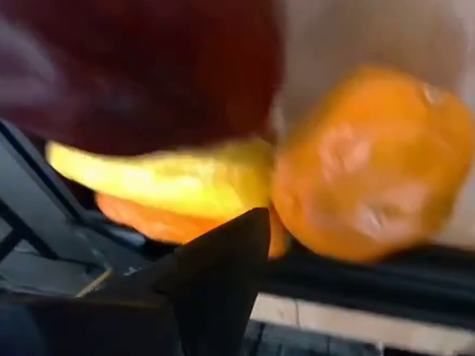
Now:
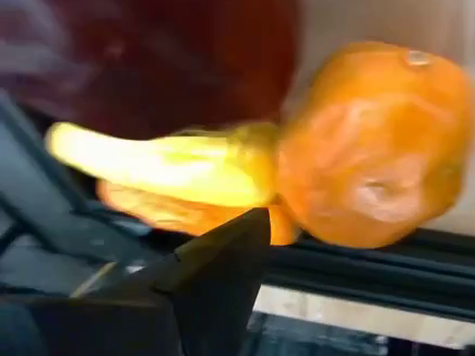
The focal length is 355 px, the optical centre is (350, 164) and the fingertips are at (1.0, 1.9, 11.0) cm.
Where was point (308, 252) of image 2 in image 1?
[303, 264]
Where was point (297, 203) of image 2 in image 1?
[293, 217]
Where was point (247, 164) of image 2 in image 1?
[237, 180]
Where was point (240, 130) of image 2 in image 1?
[229, 149]
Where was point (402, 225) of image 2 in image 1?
[397, 243]
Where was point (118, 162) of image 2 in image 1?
[114, 175]
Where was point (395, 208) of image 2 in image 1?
[392, 228]
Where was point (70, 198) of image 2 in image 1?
[68, 209]
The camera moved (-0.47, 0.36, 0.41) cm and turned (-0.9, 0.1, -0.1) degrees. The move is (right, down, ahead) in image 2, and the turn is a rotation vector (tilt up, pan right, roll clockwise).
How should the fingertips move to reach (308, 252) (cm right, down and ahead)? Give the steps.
In image 1: (303, 264)
Lens distortion: small
With the camera's turn undone = (303, 264) rotated by (0.9, -0.1, 0.1) degrees = (302, 258)
Disparity in x = 302 - 308 = -6 px, too small to triangulate
Estimated depth ≈ 23.0 cm
Right of the camera = (x - centre x) · depth / focal length = (308 - 350) · 23.0 / 355 = -2.7 cm
Down from the camera = (y - centre y) · depth / focal length = (252 - 164) · 23.0 / 355 = 5.7 cm
From the fingertips = (right, down, depth) - fingertips = (-2.7, 5.7, 23.0) - (1.0, 1.9, 11.0) = (-3.7, 3.8, 12.0) cm
Is that point where the fingertips would close? no
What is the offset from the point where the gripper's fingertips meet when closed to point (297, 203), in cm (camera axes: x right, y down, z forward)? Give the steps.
In image 1: (293, 217)
Lens distortion: small
With the camera's turn undone = (293, 217) rotated by (0.9, -0.1, 0.1) degrees = (292, 211)
Disparity in y = 211 - 203 = 8 px, too small to triangulate
Estimated depth ≈ 13.2 cm
Right of the camera = (x - centre x) · depth / focal length = (297 - 350) · 13.2 / 355 = -2.0 cm
Down from the camera = (y - centre y) · depth / focal length = (203 - 164) · 13.2 / 355 = 1.5 cm
From the fingertips = (right, down, depth) - fingertips = (-2.0, 1.5, 13.2) - (1.0, 1.9, 11.0) = (-3.0, -0.4, 2.2) cm
Is that point where the fingertips would close? no
